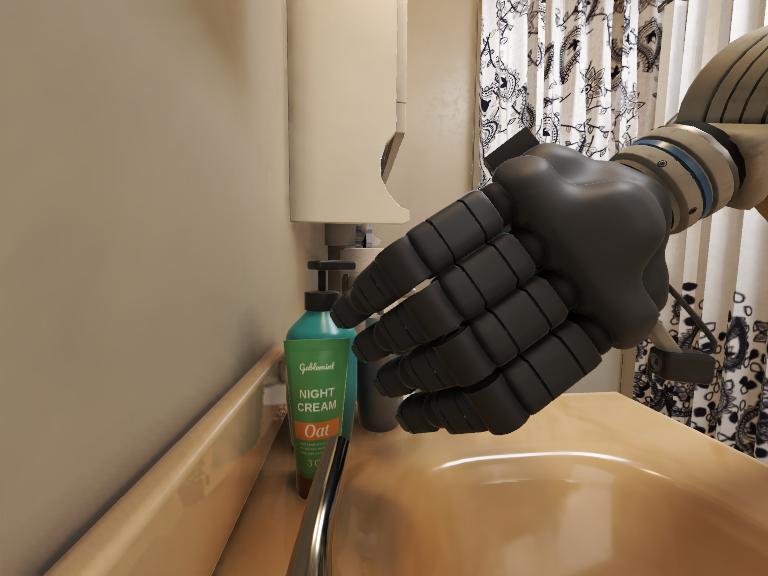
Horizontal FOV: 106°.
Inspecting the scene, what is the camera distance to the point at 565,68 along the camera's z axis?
111.9 centimetres

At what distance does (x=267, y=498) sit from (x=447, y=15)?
154.2 cm

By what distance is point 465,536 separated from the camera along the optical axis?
25.3 centimetres

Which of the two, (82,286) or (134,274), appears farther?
(134,274)

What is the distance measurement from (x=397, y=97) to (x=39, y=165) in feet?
1.67

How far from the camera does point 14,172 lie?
0.295 feet

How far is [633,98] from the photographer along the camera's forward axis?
44.27 inches

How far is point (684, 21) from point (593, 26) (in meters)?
0.28

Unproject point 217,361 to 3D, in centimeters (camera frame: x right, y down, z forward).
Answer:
(-12.8, 5.6, 22.3)

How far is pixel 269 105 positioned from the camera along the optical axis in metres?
0.36

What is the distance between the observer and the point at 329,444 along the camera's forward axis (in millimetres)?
166

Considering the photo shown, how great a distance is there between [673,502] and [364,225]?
0.58 m

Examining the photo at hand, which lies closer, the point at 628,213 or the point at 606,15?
the point at 628,213

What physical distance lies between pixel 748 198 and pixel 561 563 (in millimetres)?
303

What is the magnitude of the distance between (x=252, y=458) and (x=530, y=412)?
21.6 centimetres

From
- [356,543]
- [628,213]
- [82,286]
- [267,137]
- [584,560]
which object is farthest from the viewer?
[267,137]

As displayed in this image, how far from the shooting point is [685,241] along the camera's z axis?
1.02 meters

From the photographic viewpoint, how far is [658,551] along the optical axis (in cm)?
24.4

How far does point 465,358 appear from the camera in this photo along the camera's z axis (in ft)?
0.47

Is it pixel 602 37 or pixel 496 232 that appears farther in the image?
pixel 602 37

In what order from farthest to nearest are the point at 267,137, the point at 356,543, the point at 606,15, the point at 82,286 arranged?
the point at 606,15 → the point at 267,137 → the point at 356,543 → the point at 82,286

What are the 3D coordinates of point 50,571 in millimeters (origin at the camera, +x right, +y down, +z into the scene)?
(-108, 92, 95)

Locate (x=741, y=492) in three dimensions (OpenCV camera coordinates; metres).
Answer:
(0.296, 0.169, 0.241)
